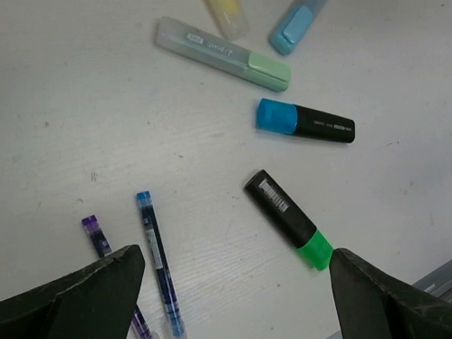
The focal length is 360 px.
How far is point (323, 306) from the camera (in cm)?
33.9
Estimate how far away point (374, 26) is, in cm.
38.3
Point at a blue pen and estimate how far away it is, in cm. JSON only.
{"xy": [292, 29], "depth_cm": 31.3}
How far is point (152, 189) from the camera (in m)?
0.270
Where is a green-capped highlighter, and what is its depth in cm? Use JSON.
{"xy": [183, 39], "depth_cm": 27.2}
